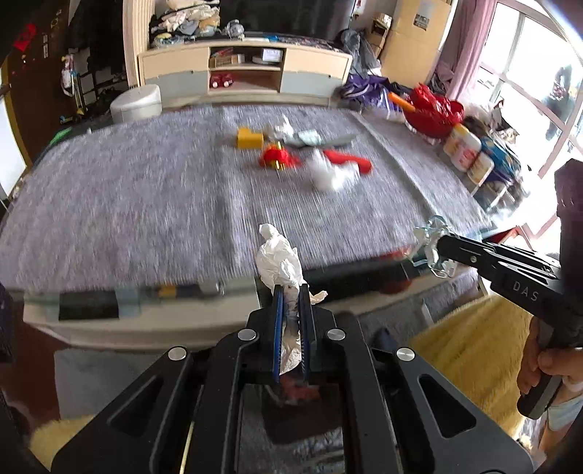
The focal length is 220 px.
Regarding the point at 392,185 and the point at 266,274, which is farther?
the point at 392,185

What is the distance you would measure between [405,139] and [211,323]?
58.5 cm

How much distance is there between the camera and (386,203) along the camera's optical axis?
305 mm

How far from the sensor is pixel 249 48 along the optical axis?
1.16m

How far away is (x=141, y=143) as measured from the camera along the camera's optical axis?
314 mm

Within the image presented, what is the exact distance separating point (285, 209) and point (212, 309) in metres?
0.21

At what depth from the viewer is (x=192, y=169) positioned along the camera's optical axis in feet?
0.94

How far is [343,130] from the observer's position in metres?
0.43

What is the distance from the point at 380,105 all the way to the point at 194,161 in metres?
1.62

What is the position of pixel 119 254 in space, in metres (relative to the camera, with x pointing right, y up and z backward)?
(-0.188, -0.022, -0.190)

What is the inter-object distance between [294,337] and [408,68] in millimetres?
2158

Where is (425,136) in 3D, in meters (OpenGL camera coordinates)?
(0.402, 0.297, -0.544)

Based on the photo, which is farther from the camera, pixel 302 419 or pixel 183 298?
pixel 302 419

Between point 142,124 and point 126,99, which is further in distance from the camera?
point 126,99

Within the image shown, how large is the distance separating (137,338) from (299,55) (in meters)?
1.67

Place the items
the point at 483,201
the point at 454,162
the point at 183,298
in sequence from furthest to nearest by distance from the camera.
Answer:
the point at 454,162 → the point at 483,201 → the point at 183,298

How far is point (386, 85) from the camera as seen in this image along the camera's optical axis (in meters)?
1.42

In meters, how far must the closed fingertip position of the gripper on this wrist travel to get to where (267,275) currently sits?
0.02

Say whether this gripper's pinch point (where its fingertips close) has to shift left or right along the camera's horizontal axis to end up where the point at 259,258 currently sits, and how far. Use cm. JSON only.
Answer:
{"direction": "left", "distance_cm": 2.0}

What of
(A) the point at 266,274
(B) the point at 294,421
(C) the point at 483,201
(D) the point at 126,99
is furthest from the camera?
(D) the point at 126,99

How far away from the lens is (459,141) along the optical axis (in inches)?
17.59

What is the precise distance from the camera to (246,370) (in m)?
0.06

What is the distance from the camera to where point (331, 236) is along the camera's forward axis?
0.826ft

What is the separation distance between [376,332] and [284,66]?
5.226 feet

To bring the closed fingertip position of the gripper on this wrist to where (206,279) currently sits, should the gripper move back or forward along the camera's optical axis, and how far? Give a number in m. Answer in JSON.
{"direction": "forward", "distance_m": 0.065}

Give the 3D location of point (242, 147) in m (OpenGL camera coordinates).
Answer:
(-0.077, 0.137, -0.327)

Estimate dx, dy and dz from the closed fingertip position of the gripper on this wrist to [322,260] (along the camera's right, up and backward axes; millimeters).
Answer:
(31, 9, -100)
